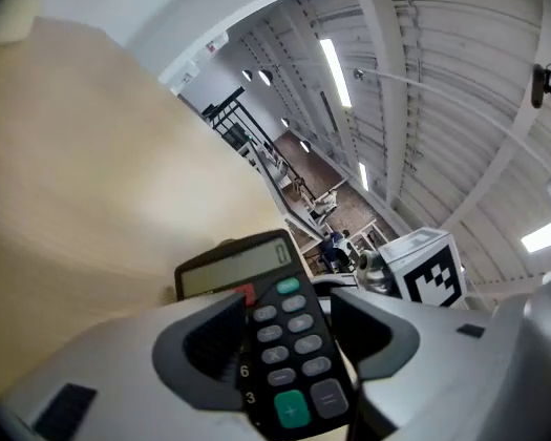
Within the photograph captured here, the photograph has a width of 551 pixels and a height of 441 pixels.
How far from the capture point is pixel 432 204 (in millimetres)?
2543

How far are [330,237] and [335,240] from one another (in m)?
0.120

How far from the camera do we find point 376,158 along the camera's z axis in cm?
371.2

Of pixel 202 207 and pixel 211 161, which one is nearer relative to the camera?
pixel 202 207

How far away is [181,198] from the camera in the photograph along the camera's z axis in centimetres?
22.9

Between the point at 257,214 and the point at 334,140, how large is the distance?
5.406m

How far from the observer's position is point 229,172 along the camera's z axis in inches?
18.88

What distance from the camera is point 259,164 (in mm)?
1351

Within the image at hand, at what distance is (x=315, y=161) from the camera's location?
5313 millimetres

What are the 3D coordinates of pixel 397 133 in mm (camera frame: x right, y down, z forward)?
(2097, -1496, 2068)

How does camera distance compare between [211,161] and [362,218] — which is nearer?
[211,161]

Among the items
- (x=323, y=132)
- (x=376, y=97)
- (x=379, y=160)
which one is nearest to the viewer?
(x=376, y=97)

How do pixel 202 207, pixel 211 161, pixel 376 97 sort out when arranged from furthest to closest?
pixel 376 97 > pixel 211 161 > pixel 202 207

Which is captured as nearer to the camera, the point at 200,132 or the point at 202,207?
the point at 202,207

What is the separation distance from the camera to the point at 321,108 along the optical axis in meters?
3.854

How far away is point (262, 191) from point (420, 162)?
131.57 inches

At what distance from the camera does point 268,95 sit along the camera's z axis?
4.767 m

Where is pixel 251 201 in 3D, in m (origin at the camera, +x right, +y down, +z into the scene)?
(-0.077, -0.062, 0.498)

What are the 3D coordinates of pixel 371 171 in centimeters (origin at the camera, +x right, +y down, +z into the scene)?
(284.8, -145.3, 412.8)

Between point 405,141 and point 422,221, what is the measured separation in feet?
7.270

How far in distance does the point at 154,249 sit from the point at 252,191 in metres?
0.437

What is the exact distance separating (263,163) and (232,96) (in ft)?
11.859

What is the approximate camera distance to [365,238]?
4.043 metres
